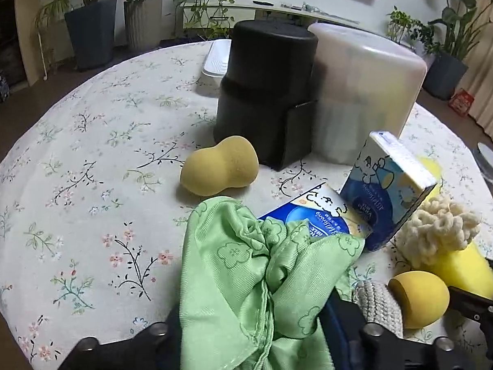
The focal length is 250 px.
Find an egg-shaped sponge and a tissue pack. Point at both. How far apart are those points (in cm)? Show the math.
Egg-shaped sponge: at (226, 165), depth ≈ 17.2 cm
Tissue pack: at (387, 183), depth ≈ 14.3 cm
Gap in the image plane ≈ 10.4 cm
Depth gap = 17.2 - 14.3 = 2.9 cm
Distance = √(gap in the image plane² + depth gap²) = √(10.4² + 2.9²) = 10.8 cm
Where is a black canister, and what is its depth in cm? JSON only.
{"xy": [265, 104], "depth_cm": 17.8}
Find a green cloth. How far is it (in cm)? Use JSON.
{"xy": [256, 283], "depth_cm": 10.8}
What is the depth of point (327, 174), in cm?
22.6
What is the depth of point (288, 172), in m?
0.22
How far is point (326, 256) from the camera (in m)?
0.11
